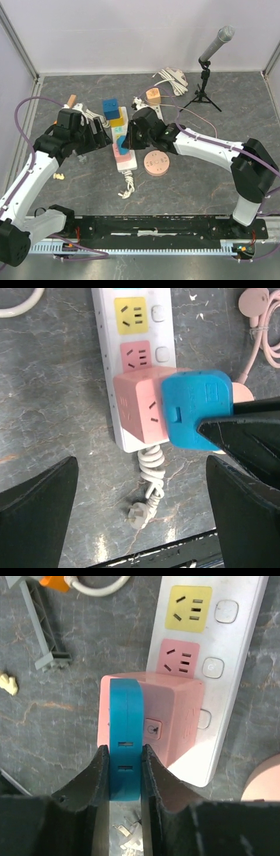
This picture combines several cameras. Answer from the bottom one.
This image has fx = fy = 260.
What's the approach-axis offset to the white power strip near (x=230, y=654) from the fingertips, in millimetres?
81 mm.
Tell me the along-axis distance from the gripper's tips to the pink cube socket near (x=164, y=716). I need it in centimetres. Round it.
2 cm.
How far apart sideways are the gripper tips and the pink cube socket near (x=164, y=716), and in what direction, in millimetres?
Right: 24 mm.
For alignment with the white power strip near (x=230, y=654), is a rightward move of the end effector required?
Yes.
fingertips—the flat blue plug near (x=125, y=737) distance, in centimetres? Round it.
3 cm.
